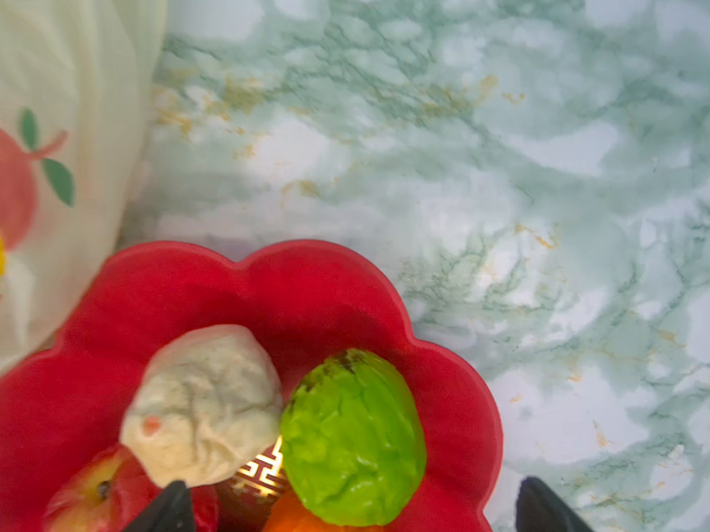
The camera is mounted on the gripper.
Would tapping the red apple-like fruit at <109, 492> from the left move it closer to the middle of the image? yes
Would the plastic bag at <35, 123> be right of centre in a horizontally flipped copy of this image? yes
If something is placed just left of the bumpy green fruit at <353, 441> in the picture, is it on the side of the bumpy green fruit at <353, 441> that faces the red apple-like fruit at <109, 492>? yes
